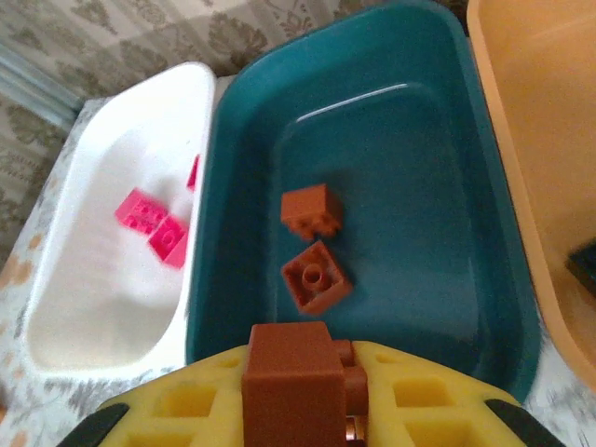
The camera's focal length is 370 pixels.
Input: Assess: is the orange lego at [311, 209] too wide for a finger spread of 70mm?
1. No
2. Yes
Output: 1
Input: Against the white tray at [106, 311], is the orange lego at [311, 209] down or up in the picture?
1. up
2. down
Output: 1
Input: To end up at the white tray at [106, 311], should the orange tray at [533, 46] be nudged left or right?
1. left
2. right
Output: 1
